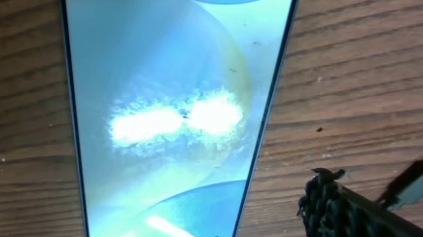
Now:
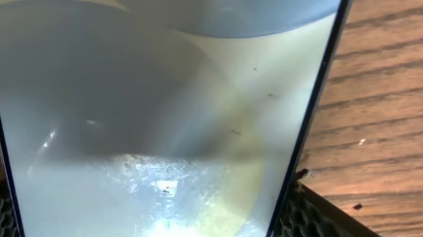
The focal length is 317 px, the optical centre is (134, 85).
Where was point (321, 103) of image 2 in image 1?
[288, 52]
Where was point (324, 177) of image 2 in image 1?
[294, 107]
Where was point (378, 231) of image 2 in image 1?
[335, 149]
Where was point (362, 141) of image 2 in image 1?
[319, 79]
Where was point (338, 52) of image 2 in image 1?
[298, 15]
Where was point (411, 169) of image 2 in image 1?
[354, 99]
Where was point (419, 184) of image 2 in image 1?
[361, 110]
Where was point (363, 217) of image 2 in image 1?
[323, 137]
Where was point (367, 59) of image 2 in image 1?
[318, 19]
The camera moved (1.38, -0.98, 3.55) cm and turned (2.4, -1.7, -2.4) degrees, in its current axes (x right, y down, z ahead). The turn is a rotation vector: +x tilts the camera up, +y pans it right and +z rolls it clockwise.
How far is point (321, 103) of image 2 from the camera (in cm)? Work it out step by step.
Same point in image 1: (288, 52)
Lens distortion: small
Corrected for the turn = (288, 52) rotated by (-2.4, 1.7, 2.4) degrees = (300, 72)
Parallax in y = 72 − 103 = -31 px
Pixels from centre = 72 − 85 = -13 px
Depth = (focal length × move down − pixels from centre × move ahead) ÷ parallax = (317 × (-0.98) − (-13) × 3.55) ÷ (-31) = (-310.66 − (-46.15)) ÷ (-31) = -264.51 ÷ (-31) = 8.5 cm
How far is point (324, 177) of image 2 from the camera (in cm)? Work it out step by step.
Same point in image 1: (294, 107)
Lens distortion: small
Corrected for the turn = (294, 107) rotated by (-2.4, 1.7, 2.4) degrees = (305, 128)
Parallax in y = 128 − 177 = -49 px
Pixels from centre = 128 − 85 = 43 px
Depth = (focal length × move down − pixels from centre × move ahead) ÷ parallax = (317 × (-0.98) − 43 × 3.55) ÷ (-49) = (-310.66 − 152.65) ÷ (-49) = -463.31 ÷ (-49) = 9.5 cm
